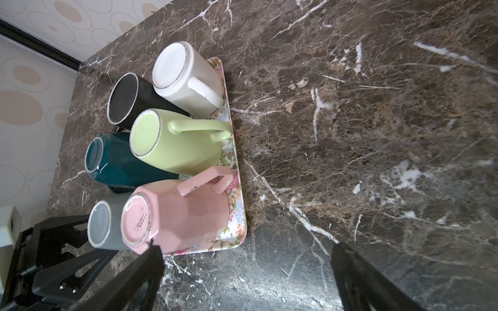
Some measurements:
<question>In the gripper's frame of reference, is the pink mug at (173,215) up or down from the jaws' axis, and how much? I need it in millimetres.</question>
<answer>Go 43 millimetres down.</answer>
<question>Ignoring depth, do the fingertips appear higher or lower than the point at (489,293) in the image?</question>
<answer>In the image, the fingertips appear higher than the point at (489,293).</answer>
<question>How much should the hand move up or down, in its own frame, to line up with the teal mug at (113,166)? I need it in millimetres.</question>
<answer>It's 27 millimetres down in the gripper's frame.</answer>
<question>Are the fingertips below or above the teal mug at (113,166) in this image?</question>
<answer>In the image, the fingertips are below the teal mug at (113,166).</answer>
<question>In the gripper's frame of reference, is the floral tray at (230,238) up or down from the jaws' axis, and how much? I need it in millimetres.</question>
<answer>Shift 118 millimetres down.</answer>
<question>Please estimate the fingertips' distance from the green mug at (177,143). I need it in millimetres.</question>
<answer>I estimate 157 millimetres.</answer>
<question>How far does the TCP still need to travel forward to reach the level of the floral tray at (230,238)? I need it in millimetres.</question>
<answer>Approx. 106 millimetres.</answer>
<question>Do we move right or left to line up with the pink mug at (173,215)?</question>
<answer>My answer: left.</answer>
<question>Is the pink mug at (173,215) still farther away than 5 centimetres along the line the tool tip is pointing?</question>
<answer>Yes</answer>
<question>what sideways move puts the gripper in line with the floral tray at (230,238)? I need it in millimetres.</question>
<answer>That's 25 millimetres left.</answer>
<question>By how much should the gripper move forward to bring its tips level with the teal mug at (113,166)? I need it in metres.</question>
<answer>Close to 0.133 metres.</answer>
